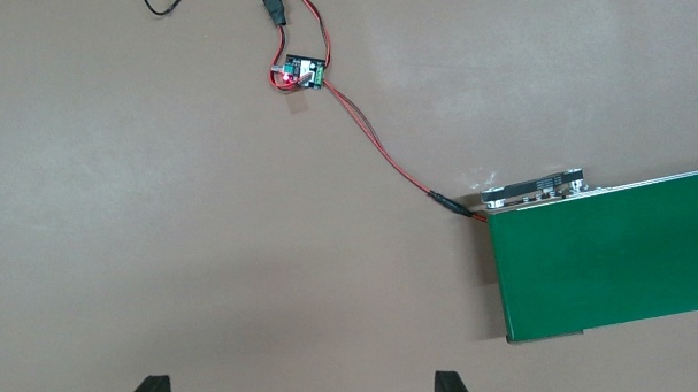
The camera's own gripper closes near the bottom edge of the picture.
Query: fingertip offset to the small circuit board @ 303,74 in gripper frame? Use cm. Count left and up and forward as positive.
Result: +3, +20, +40
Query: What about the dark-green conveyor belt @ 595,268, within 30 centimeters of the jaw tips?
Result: no
